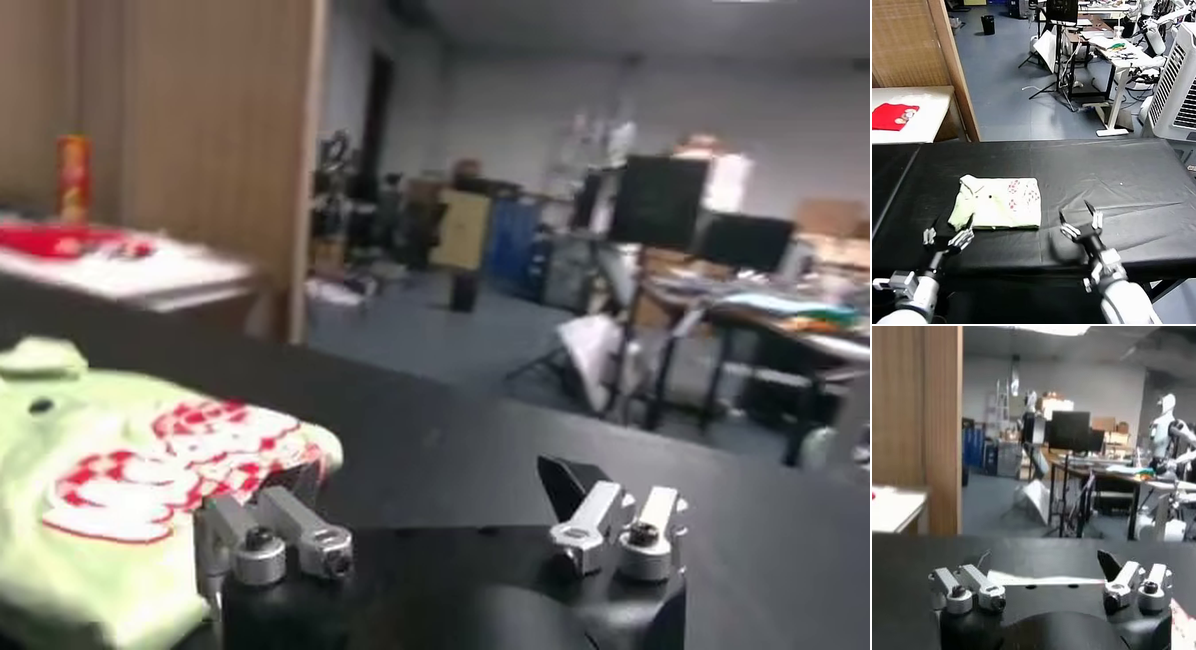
Query: Find which of the shirt near (29, 477) and pixel (98, 350) lies farther from the camera.
Result: pixel (98, 350)
Query: At what distance from the camera does pixel (435, 436) appear? Report lengths in m. Digits only.
Result: 0.48
Query: Please verify whether the lens is less than 2.7 m from pixel (413, 303).
Result: no
Query: Tell me the distance from the viewpoint to pixel (833, 52). Report lengths in m. Digits only.
Result: 6.63
